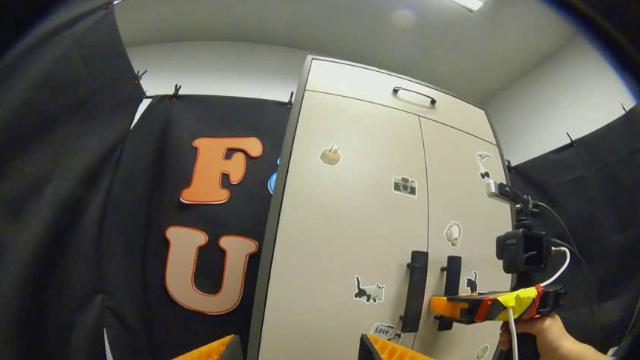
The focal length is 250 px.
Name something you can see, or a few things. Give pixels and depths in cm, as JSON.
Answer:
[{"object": "shoe cabinet", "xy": [350, 262], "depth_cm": 34.6}]

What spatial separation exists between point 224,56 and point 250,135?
3.821 feet

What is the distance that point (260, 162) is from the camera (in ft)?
2.891

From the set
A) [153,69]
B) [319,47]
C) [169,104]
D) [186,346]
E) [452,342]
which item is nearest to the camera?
[452,342]

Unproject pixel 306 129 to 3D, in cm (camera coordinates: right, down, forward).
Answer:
(-2.4, -10.6, 43.7)

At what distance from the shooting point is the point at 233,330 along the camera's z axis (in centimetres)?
63.0

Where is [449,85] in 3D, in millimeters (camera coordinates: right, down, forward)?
(1249, -1101, 1954)

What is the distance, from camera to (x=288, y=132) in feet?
1.403

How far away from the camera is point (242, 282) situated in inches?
27.46

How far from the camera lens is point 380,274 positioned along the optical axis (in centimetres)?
34.5

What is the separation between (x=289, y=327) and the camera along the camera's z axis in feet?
0.946

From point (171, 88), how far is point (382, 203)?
1200 millimetres

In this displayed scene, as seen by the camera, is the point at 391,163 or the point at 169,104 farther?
the point at 169,104

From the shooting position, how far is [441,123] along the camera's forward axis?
1.698 ft

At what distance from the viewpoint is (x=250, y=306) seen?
0.673 meters

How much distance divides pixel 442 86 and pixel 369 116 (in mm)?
2099

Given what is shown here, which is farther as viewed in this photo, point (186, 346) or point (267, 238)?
point (186, 346)

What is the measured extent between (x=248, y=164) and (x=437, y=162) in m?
0.648
